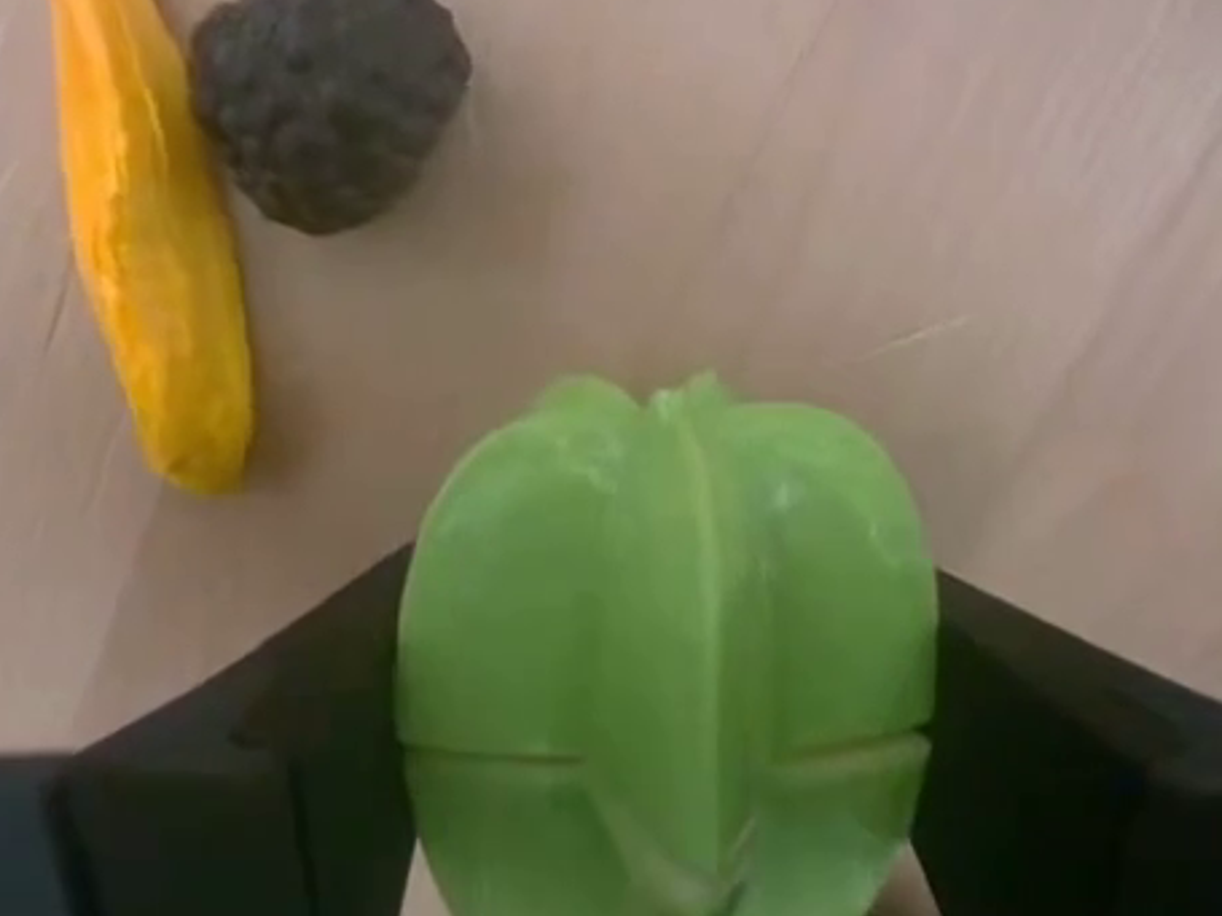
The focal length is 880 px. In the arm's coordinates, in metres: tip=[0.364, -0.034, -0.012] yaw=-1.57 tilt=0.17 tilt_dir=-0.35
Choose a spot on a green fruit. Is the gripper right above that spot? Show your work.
Green fruit: at (667, 640)
Where the gripper would land: (626, 583)
Offset right in the image ≈ -0.002 m
Offset up in the image ≈ 0.009 m, ignoring height (the point only appears below the landing spot because of the viewpoint)
Image right, in the arm's axes = (cos(yaw), sin(yaw)) = (cos(-1.57), sin(-1.57)) = (0.001, -1.000)
Image up, in the arm's axes = (-sin(yaw), cos(yaw)) = (1.000, 0.001)
Move = offset right * image right + offset up * image up = -0.002 * (0.001, -1.000) + 0.009 * (1.000, 0.001) = (0.009, 0.002) m
Target = tip + move = (0.364, -0.034) + (0.009, 0.002) = (0.373, -0.032) m
Length of the move = sqrt(0.009^2 + 0.002^2) = 0.009 m
Lined up (within 0.02 m)? 0.009 < 0.02, so yes
